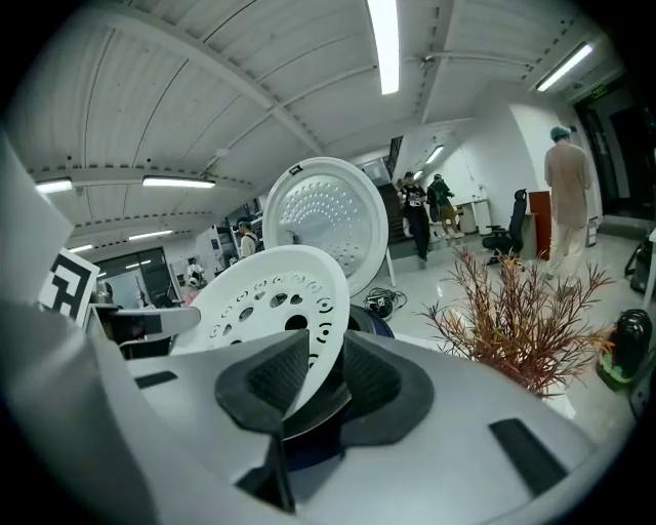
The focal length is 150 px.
<question>What's the z-distance of pixel column 234, row 202 from the camera, in m? Return JSON.</question>
<answer>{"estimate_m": 3.8}</answer>
<question>Guess how far pixel column 400, row 291 is from the lens. [m] Return JSON.</question>
<answer>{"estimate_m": 2.1}</answer>
<question>Give the depth of pixel column 293, row 172 relative to the camera. [m] Return JSON.</question>
<answer>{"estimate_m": 0.3}</answer>
